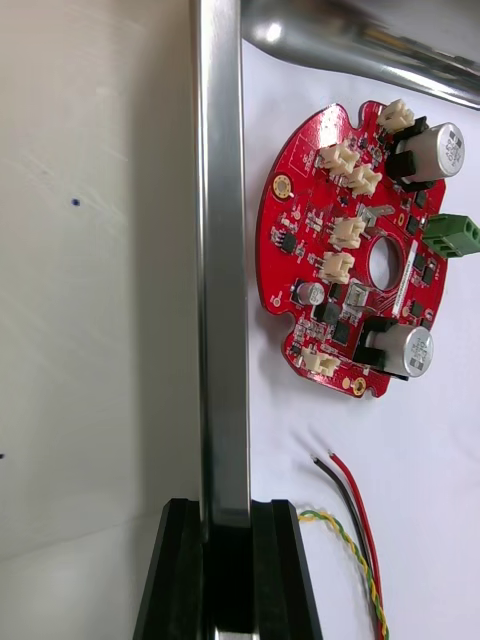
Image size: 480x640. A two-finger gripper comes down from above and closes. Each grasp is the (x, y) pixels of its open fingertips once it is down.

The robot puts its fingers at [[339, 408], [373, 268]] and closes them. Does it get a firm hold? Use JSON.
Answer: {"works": false, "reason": "slips"}

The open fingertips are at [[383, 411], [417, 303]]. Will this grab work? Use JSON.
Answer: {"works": true}

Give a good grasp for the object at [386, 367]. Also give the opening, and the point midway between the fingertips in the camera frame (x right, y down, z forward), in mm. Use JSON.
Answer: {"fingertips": [[382, 405], [396, 290]], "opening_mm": 48, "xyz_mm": [65, 12, 161]}

